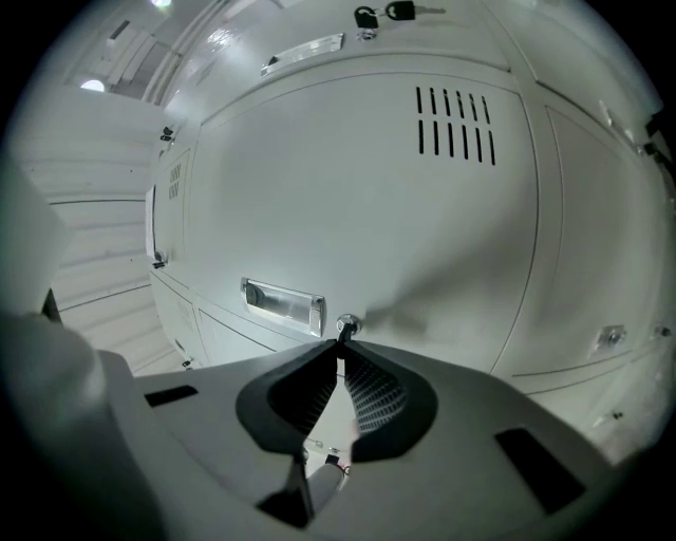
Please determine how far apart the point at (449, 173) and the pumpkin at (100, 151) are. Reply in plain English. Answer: I can't see the pumpkin here.
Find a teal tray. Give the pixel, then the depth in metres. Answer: I don't see a teal tray.
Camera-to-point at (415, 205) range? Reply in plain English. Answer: It's 0.102 meters away.
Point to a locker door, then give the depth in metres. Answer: (400, 211), 0.106 meters
